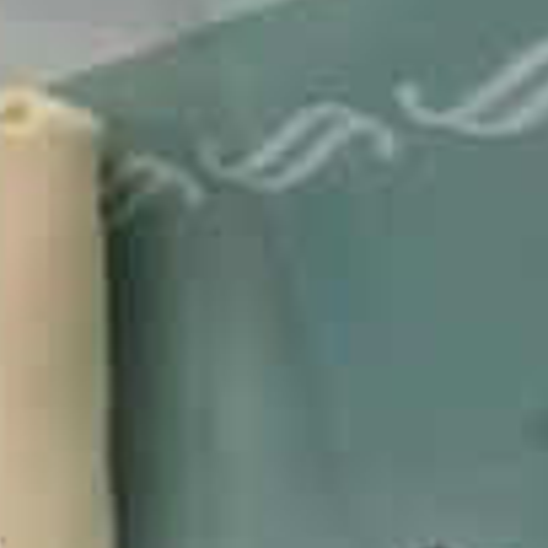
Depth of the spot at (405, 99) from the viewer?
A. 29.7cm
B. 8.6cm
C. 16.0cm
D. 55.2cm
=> C
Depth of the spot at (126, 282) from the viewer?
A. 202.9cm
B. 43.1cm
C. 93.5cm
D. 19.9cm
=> D
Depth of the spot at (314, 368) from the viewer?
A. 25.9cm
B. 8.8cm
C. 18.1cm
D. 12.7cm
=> C
